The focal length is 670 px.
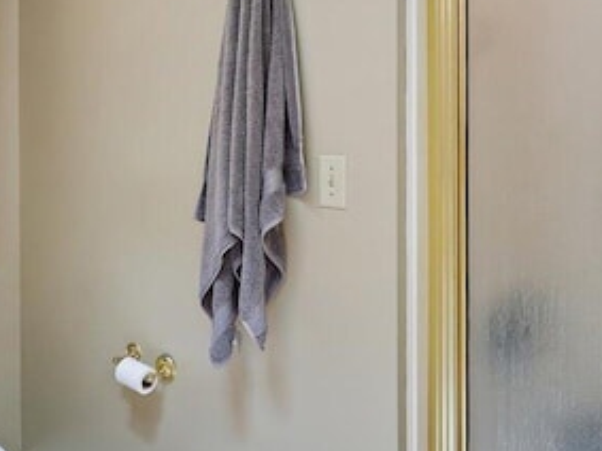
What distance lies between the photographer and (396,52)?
144 centimetres

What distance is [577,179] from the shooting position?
1.37 metres

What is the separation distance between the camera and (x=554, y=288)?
1433 mm

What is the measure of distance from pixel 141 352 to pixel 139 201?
46 centimetres

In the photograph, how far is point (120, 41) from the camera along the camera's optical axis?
2.01 metres

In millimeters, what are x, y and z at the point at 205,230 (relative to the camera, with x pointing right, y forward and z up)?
(-244, 1709, -10)

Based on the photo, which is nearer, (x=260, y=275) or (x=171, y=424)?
(x=260, y=275)

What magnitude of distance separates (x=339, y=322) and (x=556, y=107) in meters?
0.69

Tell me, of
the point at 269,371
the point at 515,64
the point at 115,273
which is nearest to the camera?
the point at 515,64

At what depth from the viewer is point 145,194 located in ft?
6.59

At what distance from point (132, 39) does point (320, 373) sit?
111cm

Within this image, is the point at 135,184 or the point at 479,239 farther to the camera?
the point at 135,184

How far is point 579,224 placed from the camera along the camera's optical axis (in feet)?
4.54

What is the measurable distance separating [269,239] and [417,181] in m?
0.38

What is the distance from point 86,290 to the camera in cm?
225

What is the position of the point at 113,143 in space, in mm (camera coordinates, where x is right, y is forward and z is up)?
(-589, 2079, 260)

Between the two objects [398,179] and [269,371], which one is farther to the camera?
[269,371]

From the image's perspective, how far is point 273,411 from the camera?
1774 millimetres

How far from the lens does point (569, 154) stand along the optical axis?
1377mm

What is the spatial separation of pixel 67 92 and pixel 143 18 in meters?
0.46

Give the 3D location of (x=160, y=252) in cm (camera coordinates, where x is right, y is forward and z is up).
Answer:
(-42, 199, -7)

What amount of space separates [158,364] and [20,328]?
0.82 m

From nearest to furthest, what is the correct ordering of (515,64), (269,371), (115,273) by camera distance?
(515,64), (269,371), (115,273)
